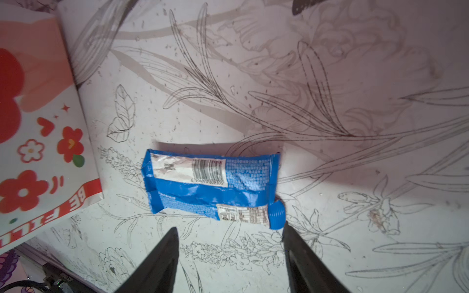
(1) With 1.9 centimeters more along my pointing direction, would I still be short of the small blue-white packet at pixel column 213, row 185?
A: No B: Yes
Solution: B
(2) Does the small blue-white packet at pixel column 213, row 185 lie left or right of the jaws?
A: left B: right
Solution: A
